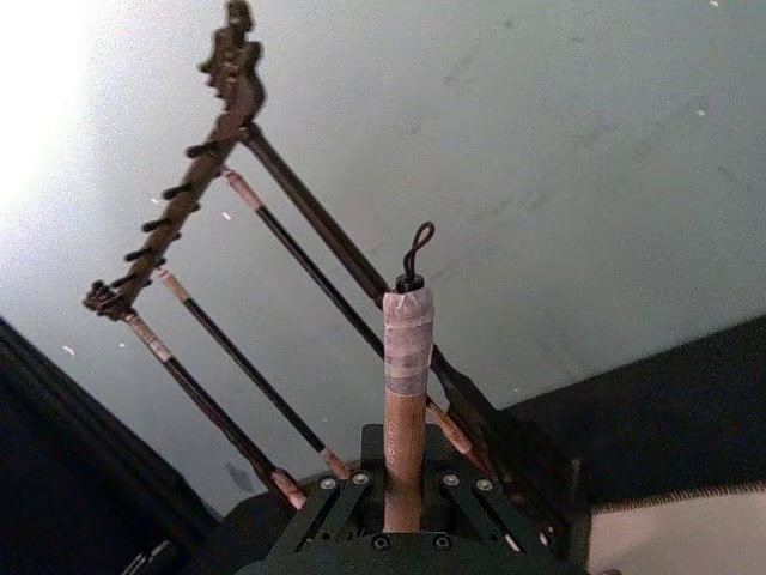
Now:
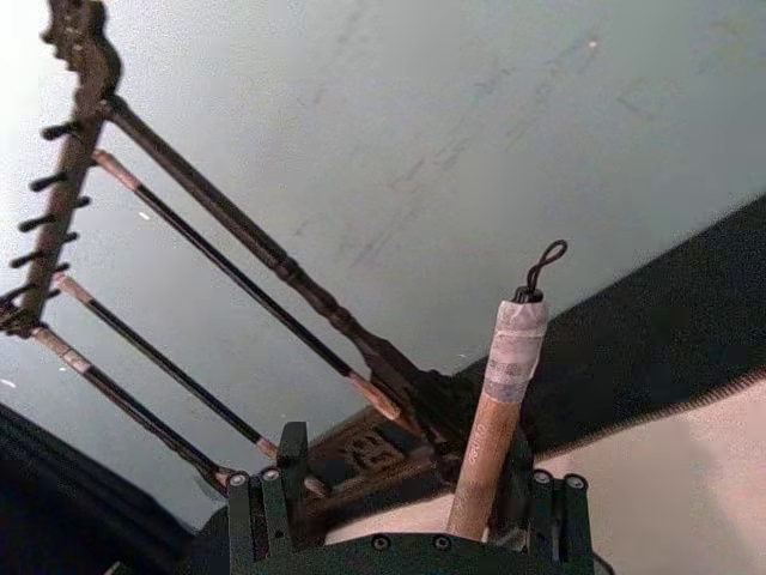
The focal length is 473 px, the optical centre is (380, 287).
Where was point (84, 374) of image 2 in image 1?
[165, 363]
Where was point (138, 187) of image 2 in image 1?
[259, 206]
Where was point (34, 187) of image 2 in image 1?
[165, 195]
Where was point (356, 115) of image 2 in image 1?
[450, 150]
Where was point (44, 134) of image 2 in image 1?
[188, 152]
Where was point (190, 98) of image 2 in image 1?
[292, 115]
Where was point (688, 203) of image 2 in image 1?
out of view
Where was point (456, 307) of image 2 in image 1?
[518, 343]
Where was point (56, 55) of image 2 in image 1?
[209, 84]
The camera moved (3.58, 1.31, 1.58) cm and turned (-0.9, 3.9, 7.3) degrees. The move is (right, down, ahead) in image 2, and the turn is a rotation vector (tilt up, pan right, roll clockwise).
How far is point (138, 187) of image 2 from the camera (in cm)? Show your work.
Same point in image 1: (259, 206)
Lens distortion: small
With the camera's turn undone = (259, 206) rotated by (0.9, -3.9, -7.3) degrees = (214, 215)
Shift in x = 214 - 138 = 76 px
Pixels from centre = 214 - 380 = -166 px
Depth = (focal length × move right - pixels from centre × move ahead) / shift = (473 × 3.58 - (-166) × 1.58) / 76 = (1693.34 - (-262.28)) / 76 = 1955.62 / 76 = 25.7 cm
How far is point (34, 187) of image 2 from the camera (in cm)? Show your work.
Same point in image 1: (165, 195)
Lens distortion: small
With the camera's turn undone = (165, 195) rotated by (0.9, -3.9, -7.3) degrees = (113, 215)
Shift in x = 113 - 34 = 79 px
Pixels from centre = 113 - 380 = -267 px
Depth = (focal length × move right - pixels from centre × move ahead) / shift = (473 × 3.58 - (-267) × 1.58) / 79 = (1693.34 - (-421.86)) / 79 = 2115.2 / 79 = 26.8 cm
